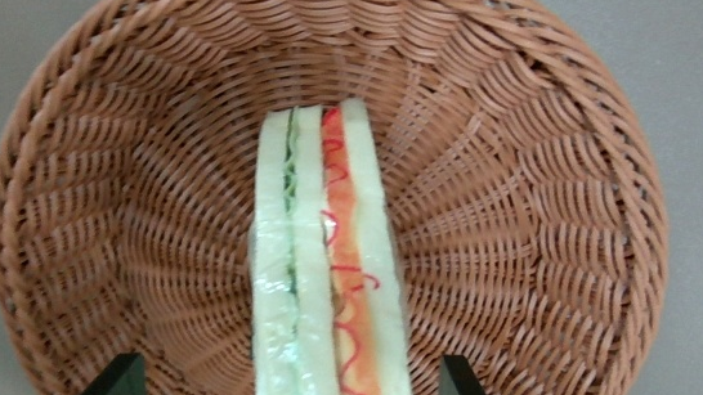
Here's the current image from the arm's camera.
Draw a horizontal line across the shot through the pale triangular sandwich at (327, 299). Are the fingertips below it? yes
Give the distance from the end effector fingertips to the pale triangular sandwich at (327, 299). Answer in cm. 2.4 centimetres
